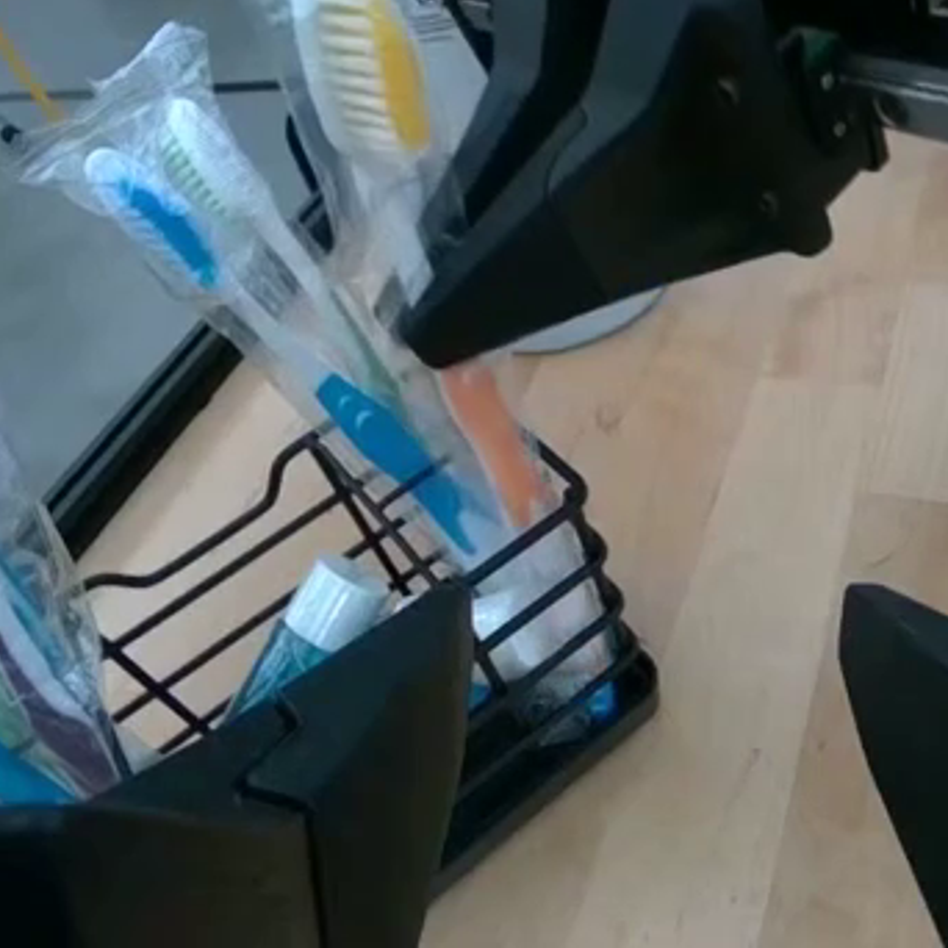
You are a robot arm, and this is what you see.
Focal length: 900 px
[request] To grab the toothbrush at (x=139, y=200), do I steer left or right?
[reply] left
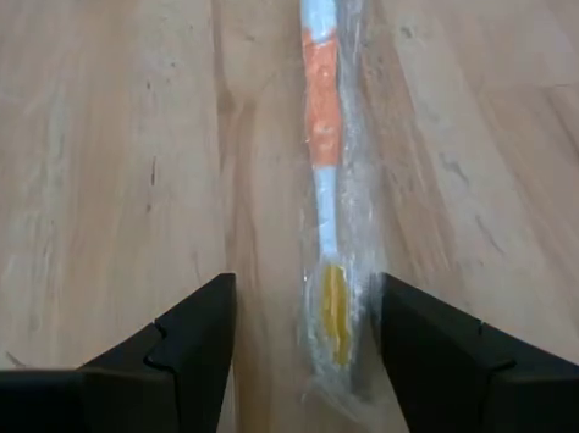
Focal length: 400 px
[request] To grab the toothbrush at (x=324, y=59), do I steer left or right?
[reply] right
